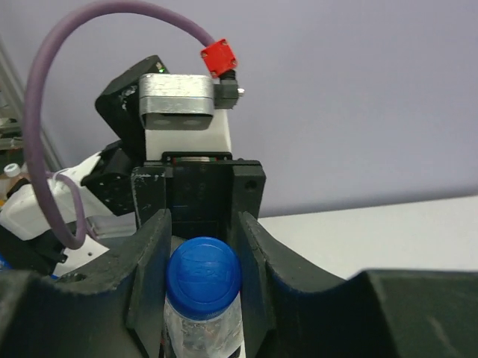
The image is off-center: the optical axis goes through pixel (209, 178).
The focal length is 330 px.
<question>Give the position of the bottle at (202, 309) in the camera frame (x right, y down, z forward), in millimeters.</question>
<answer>[-3, 49, 120]</answer>
